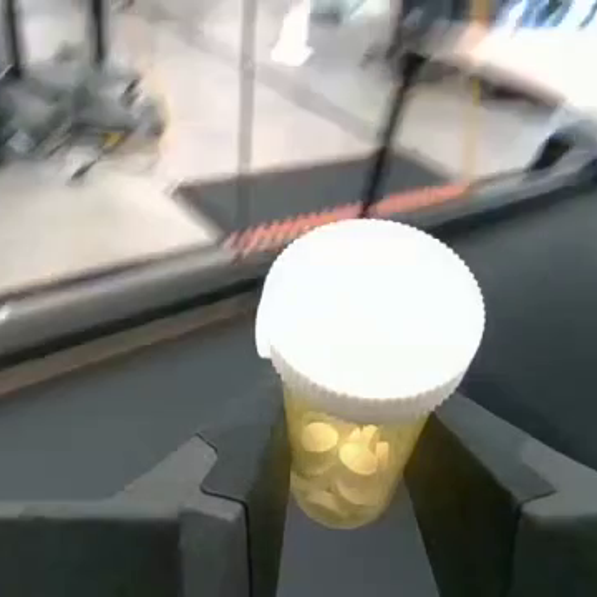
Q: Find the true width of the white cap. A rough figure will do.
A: Approximately 0.03 m.
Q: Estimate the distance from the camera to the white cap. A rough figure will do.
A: Approximately 0.07 m.
